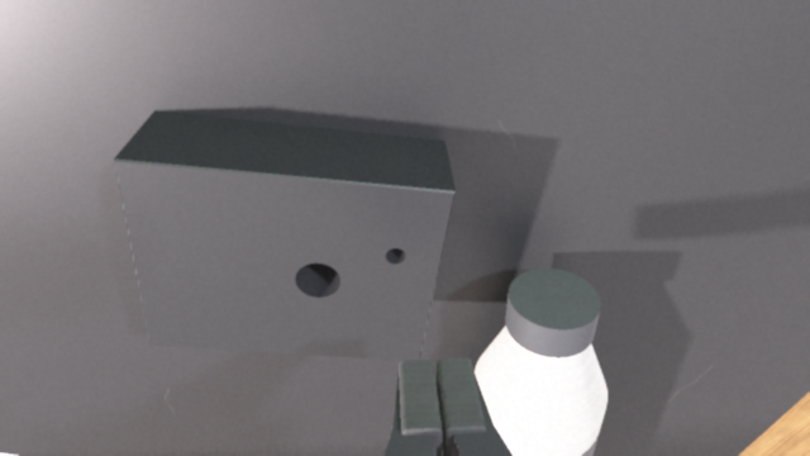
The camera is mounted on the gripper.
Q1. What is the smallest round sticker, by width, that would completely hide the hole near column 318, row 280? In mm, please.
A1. About 14 mm

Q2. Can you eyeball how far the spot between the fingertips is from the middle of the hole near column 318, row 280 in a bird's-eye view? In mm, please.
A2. About 32 mm

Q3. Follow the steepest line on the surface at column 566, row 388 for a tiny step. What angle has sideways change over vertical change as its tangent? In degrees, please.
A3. About 66 deg

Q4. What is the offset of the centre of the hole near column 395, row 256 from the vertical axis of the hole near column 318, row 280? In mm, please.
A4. About 25 mm

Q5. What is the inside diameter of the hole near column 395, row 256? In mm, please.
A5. About 6 mm

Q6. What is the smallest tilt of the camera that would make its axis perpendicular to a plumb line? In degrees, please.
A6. About 55 deg

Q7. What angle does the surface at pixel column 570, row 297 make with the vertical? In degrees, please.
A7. About 0 deg

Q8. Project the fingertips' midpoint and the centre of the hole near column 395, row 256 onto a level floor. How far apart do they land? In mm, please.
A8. About 13 mm

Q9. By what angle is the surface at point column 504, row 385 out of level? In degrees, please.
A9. About 60 deg

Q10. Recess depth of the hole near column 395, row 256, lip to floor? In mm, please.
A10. About 5 mm

